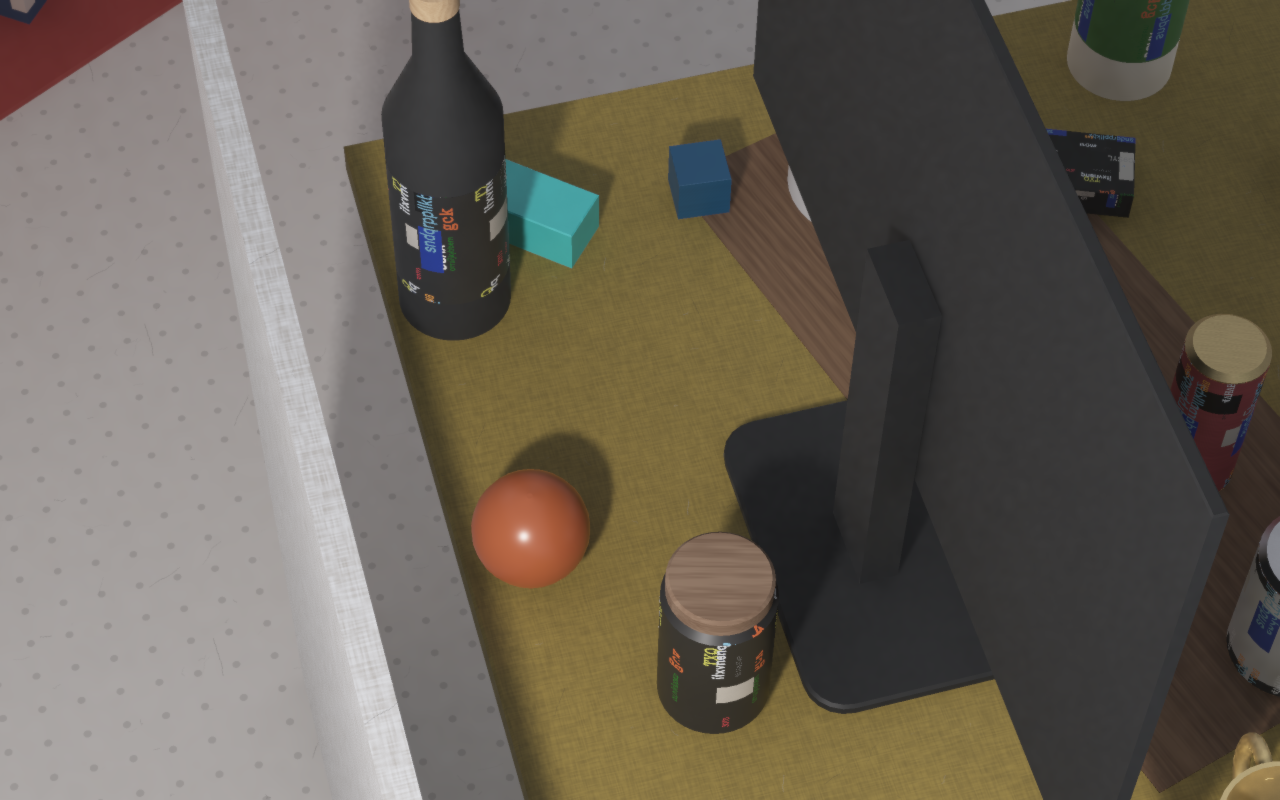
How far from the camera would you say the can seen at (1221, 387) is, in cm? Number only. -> 166
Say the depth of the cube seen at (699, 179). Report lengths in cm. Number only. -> 187
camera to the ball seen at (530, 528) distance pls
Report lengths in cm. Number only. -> 166
